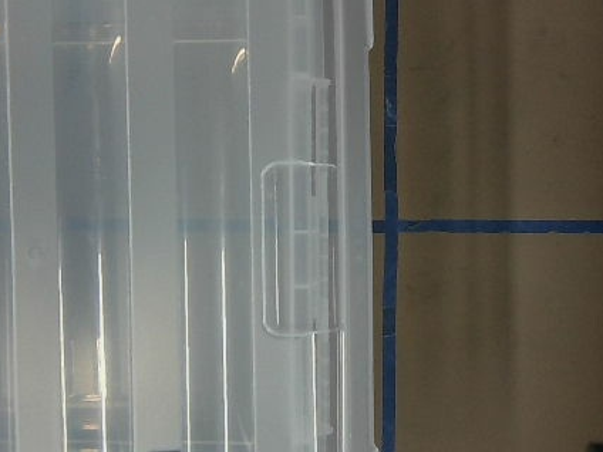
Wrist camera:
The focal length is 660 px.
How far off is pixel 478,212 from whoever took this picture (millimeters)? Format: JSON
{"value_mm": 494}
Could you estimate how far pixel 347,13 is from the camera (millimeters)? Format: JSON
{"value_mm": 319}
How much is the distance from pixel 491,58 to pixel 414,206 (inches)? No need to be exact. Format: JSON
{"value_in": 5}
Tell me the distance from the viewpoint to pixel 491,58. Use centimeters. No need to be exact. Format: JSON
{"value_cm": 49}
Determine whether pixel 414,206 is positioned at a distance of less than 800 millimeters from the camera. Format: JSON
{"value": true}
